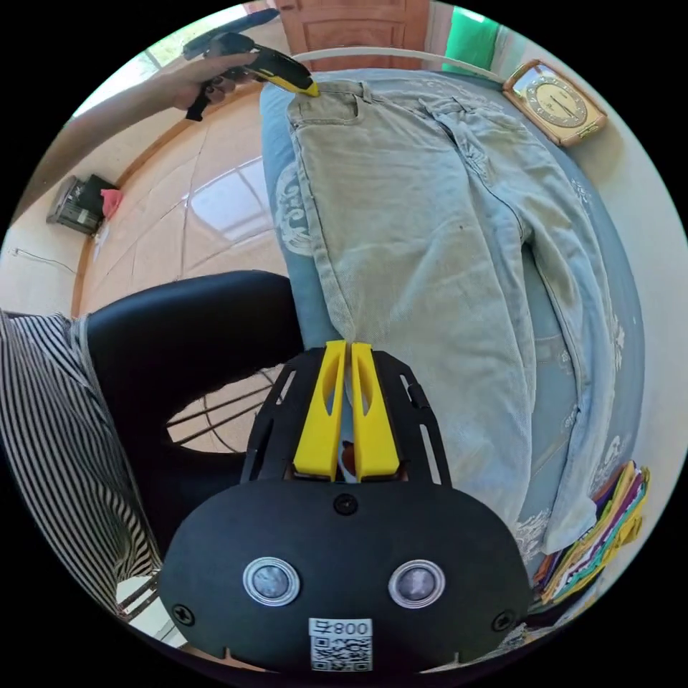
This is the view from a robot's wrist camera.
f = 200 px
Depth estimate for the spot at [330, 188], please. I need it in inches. 7.7 in
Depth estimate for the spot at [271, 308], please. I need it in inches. 9.2 in
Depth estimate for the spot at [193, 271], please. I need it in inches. 31.0 in
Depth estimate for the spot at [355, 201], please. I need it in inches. 7.8 in
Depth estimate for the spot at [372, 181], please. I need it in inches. 7.7 in
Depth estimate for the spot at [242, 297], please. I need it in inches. 8.5 in
